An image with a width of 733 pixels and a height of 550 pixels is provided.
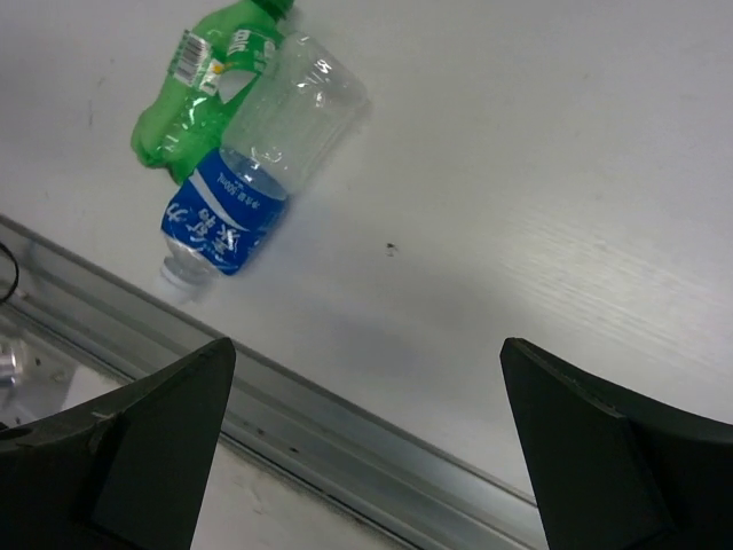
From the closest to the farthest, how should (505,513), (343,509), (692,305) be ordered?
(692,305)
(505,513)
(343,509)

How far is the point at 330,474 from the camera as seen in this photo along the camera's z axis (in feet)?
1.10

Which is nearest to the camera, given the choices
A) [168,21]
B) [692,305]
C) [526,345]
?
[526,345]

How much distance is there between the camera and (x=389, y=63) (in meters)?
0.33

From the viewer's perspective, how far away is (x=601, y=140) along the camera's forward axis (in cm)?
28.7

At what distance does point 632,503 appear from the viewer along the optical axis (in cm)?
7.5

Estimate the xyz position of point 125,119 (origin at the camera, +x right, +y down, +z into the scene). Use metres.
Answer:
(-0.213, -0.137, 0.386)

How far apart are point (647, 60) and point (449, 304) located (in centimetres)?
19.9

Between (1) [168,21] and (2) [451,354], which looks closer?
(2) [451,354]

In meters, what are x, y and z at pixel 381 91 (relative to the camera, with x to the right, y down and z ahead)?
(0.007, -0.136, 0.326)

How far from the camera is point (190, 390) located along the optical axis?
11.6 cm

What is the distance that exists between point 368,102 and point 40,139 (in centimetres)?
31.4

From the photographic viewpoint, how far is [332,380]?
0.33 meters

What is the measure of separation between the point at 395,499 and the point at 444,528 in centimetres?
3.9

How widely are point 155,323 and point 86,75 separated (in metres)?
0.23

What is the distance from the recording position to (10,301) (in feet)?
1.38

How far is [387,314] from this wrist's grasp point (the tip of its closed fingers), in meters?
0.17

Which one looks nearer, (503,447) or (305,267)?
(503,447)

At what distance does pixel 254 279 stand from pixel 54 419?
269mm

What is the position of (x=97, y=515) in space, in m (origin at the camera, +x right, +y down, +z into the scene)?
(-0.047, 0.041, 0.077)

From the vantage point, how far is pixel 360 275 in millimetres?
328

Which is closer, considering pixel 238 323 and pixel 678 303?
pixel 678 303

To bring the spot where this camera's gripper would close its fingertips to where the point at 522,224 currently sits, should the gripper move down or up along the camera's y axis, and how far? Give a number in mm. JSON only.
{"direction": "up", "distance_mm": 59}

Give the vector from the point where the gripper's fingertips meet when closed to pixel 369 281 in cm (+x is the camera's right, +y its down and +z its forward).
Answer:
(0.0, -2.1, 17.8)

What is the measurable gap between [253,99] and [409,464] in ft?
0.89

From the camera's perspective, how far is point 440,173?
1.031ft

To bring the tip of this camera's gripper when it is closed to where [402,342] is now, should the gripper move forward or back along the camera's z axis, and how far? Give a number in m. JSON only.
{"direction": "forward", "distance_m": 0.171}
